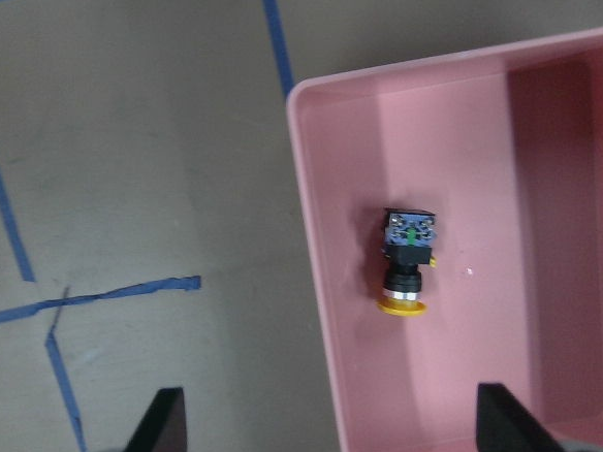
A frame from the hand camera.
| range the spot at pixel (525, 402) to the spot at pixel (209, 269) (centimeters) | 29.0 |
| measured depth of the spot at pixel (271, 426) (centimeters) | 41.3 |
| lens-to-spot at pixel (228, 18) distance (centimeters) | 35.0 |
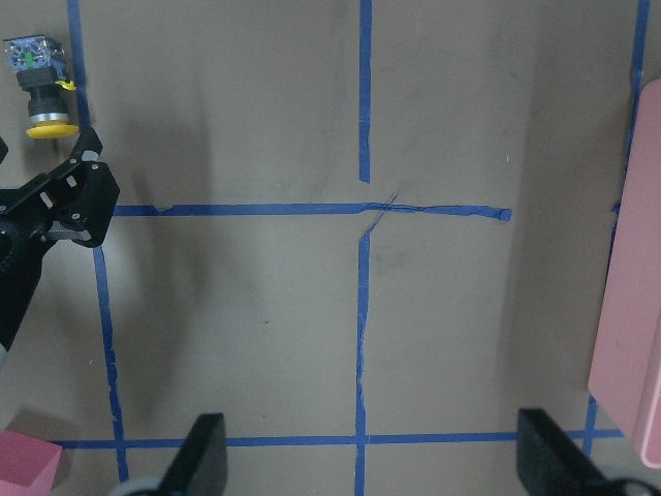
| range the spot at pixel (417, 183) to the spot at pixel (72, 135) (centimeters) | 30.5 |
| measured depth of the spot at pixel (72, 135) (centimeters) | 41.6 |
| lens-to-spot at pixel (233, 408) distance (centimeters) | 47.7 |
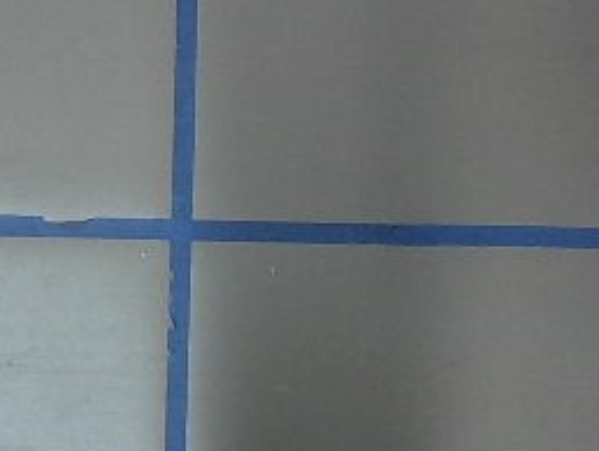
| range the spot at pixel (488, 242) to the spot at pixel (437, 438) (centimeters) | 9.6 |
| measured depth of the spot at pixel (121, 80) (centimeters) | 49.9 |
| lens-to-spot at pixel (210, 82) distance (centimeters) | 50.2 |
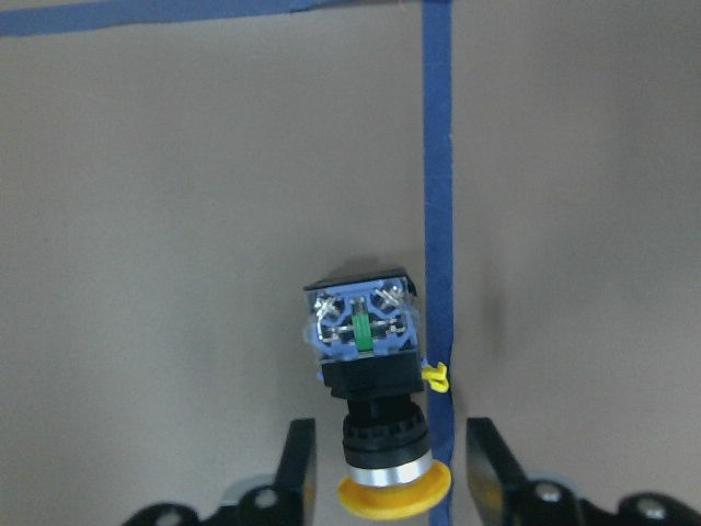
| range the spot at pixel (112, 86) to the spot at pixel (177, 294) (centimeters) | 7.9 |
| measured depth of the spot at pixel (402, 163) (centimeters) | 17.8 |
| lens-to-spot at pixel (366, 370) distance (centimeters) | 16.0 |
